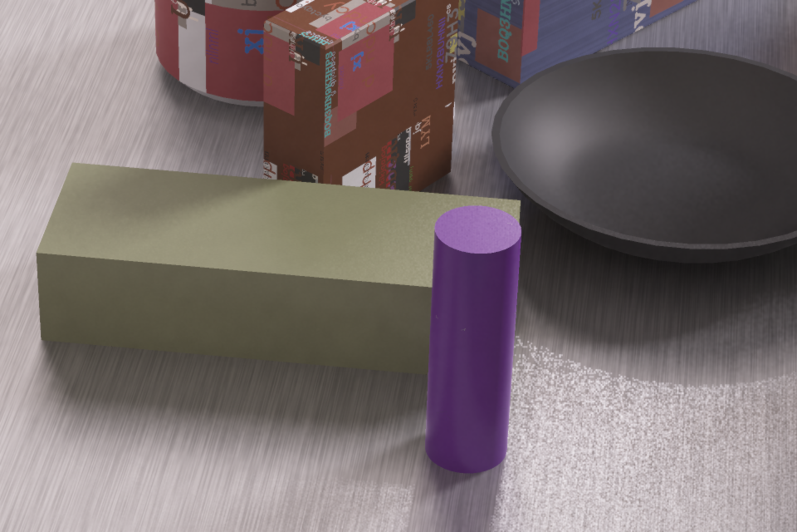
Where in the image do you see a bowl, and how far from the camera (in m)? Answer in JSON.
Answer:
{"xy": [658, 152], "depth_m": 1.025}

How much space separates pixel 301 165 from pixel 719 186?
163 millimetres

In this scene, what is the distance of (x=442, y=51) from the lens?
97.9 cm

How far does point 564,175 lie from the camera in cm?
100.6

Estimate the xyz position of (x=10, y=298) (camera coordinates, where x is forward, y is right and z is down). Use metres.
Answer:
(0.940, -0.136, 0.011)

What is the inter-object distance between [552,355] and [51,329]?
0.171 metres

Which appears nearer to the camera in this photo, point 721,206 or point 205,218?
point 205,218

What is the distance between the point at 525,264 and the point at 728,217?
0.081 meters

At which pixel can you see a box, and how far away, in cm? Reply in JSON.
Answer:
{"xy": [360, 92], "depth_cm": 94.8}

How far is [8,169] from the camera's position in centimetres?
100.9

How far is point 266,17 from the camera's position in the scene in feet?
3.356

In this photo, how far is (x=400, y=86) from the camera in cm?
96.6

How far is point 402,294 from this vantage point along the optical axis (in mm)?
893

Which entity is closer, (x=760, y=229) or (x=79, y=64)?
(x=760, y=229)

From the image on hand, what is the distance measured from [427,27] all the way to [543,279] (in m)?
0.100

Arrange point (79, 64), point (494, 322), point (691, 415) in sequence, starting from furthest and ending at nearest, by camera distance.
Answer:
point (79, 64) → point (691, 415) → point (494, 322)

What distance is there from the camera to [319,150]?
3.102 ft

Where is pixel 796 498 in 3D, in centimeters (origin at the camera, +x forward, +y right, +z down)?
(86.2, 12.7, 7.4)

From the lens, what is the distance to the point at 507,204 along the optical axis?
0.933 m
